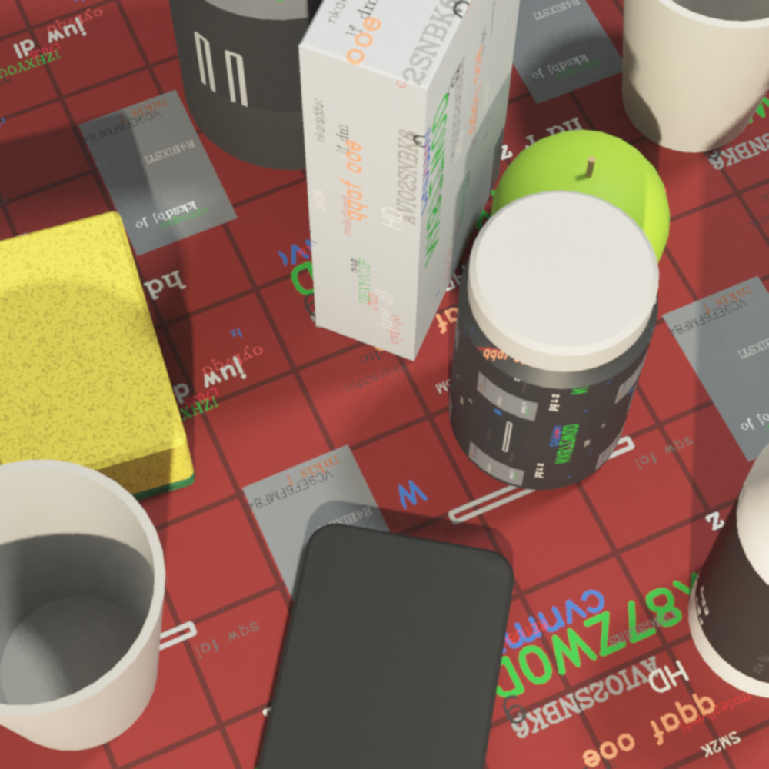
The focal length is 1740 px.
From where this photo was taken, how far away is the sponge at (85, 360) (millimetres)? No need to be exact. Answer in JSON. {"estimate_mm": 607}
the camera and the box at (399, 154) more than 1000 mm apart? Answer in JSON. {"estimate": false}
In terms of distance to the camera, which is greater: the jar at (550, 337) or pixel (614, 21)? Answer in JSON. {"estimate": "pixel (614, 21)"}
What's the z-distance of the cup at (75, 604) from the camera (millimetres)? No need to be exact. Answer in JSON. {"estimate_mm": 604}
How far off is pixel (156, 370) from whoever took this picture (millimetres)? No need to be exact. Answer in JSON. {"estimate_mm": 605}
i need the depth for pixel (345, 273)
I need it in millimetres. No need to be exact. Answer in JSON. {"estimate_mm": 611}
Give the 3D distance separating the jar at (550, 337) and pixel (41, 571). I need it in millimetres. No need to be exact. Answer in JSON. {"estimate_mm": 192}
what is distance of pixel (467, 306) to the camera
I need it in millimetres. No need to be exact. Answer in JSON. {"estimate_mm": 556}
